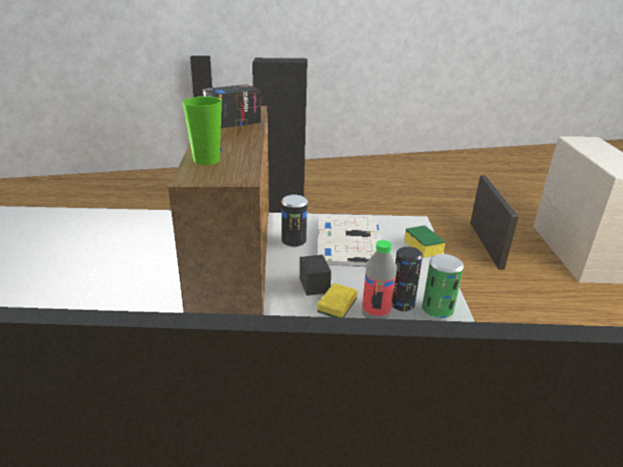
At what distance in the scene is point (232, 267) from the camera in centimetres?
91.5

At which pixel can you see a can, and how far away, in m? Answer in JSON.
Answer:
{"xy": [442, 286], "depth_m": 1.009}

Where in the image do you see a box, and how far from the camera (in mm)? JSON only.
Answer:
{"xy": [314, 274], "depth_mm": 1081}

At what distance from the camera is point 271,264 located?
3.981 feet

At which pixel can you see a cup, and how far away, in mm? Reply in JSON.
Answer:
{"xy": [203, 127], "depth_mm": 882}

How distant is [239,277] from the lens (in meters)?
0.928

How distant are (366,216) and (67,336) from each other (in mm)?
1132

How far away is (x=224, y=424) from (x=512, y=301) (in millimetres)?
1978

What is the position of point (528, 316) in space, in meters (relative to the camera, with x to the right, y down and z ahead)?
(0.882, 0.340, 2.086)

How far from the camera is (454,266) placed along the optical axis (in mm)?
1004

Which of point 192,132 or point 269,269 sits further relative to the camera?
point 269,269

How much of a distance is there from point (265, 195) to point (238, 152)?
1.384 feet

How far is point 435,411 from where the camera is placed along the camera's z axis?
426 millimetres

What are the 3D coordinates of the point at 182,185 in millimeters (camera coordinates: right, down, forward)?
(-220, -82, 837)

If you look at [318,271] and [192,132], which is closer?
[192,132]

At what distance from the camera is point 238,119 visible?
1133 mm

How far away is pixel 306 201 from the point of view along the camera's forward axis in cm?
124.8

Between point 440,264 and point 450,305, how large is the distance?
9.4cm

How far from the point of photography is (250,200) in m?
0.852

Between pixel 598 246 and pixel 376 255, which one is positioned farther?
pixel 598 246
